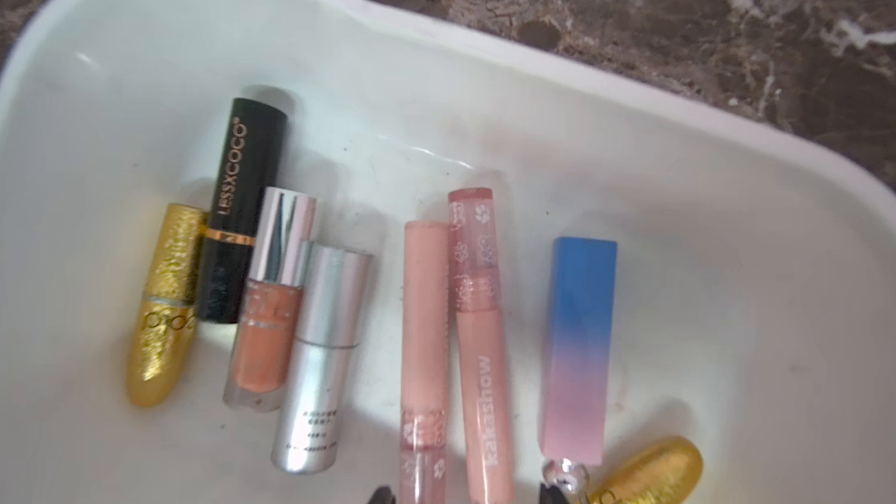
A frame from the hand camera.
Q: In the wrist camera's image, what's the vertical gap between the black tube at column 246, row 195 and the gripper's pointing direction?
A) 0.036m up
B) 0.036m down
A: A
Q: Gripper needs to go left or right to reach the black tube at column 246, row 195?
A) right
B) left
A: B
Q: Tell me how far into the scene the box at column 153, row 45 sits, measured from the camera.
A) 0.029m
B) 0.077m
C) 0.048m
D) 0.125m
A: D
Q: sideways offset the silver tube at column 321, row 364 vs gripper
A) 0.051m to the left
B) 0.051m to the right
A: A
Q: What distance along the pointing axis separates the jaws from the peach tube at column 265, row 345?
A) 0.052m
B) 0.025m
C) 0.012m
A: A
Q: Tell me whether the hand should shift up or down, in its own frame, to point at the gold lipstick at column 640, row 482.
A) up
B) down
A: B
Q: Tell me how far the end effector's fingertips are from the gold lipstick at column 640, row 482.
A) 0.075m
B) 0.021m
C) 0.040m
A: A
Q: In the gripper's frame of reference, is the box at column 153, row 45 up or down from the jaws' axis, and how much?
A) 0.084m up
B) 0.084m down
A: A
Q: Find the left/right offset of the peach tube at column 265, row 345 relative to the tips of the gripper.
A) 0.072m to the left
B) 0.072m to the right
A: A
